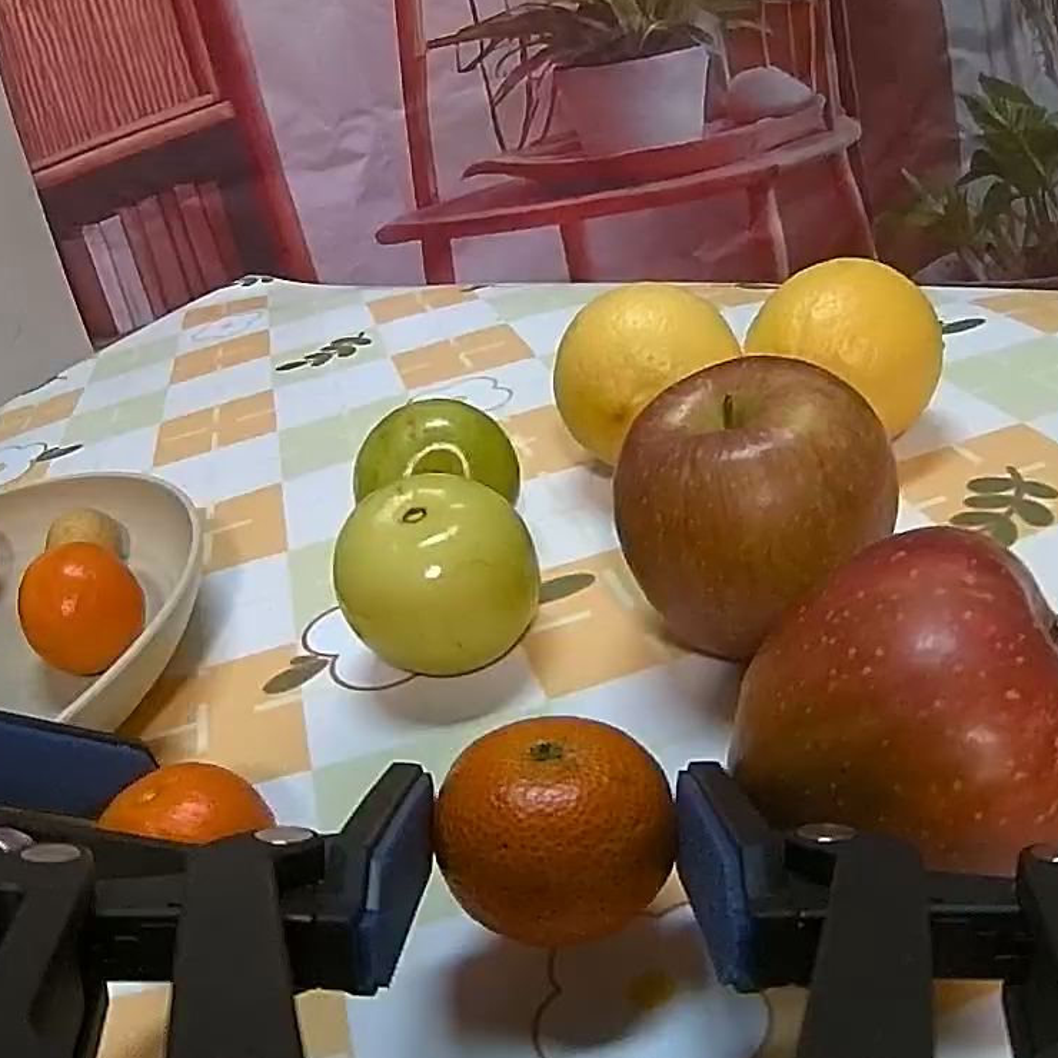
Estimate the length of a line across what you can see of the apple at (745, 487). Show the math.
Physical span ~ 6.1 cm
Edges: (638, 583), (855, 391)
Apparent span = sqrt((855 - 638)**2 + (583 - 391)**2) = 290 px
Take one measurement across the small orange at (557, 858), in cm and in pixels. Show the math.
Physical span ~ 3.2 cm
Edges: (537, 718), (569, 943)
Apparent span = sqrt((569 - 537)**2 + (943 - 718)**2) = 227 px
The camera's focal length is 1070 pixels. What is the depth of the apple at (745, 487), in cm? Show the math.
Distance = focal length * physical span / apparent span = 1070 * 6.1 / 290 = 22.5 cm
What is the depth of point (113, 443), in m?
0.462
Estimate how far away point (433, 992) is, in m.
0.173
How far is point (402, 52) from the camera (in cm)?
84.0
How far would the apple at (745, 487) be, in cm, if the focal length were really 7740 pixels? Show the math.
Distance = focal length * physical span / apparent span = 7740 * 6.1 / 290 = 162.8 cm
